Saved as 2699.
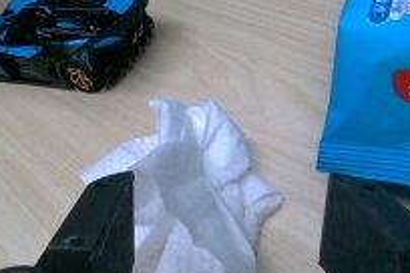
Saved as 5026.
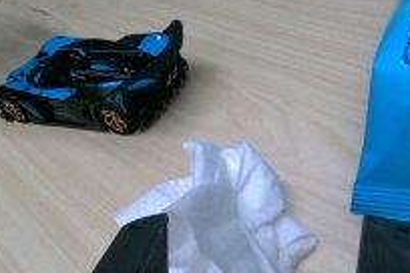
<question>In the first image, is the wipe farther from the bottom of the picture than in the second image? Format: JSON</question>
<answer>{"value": "yes"}</answer>
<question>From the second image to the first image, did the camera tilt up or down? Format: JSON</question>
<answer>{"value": "down"}</answer>
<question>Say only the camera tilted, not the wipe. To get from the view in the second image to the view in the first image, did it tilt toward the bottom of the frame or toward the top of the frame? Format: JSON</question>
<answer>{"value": "toward the bottom of the frame"}</answer>
